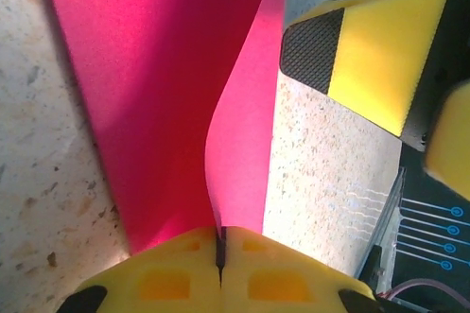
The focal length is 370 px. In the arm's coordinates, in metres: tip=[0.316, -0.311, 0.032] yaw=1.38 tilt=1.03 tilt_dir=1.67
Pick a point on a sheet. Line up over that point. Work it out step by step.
Sheet: pixel (161, 47)
Spot straight below the gripper: (162, 225)
Offset right in the image ≈ 0.002 m
Offset up in the image ≈ 0.049 m
Image right, in the arm's axes = (cos(yaw), sin(yaw)) = (cos(1.38), sin(1.38)) = (0.190, 0.982)
Image up, in the arm's axes = (-sin(yaw), cos(yaw)) = (-0.982, 0.190)
Move = offset right × image right + offset up × image up = 0.002 × (0.190, 0.982) + 0.049 × (-0.982, 0.190) = (-0.048, 0.011) m
New position = tip + move = (0.316, -0.311) + (-0.048, 0.011) = (0.268, -0.300) m
Distance to move = √((-0.048)² + 0.011²) = 0.049 m
Lined up to begin with (within 0.02 m)? 0.049 ≥ 0.02, so no
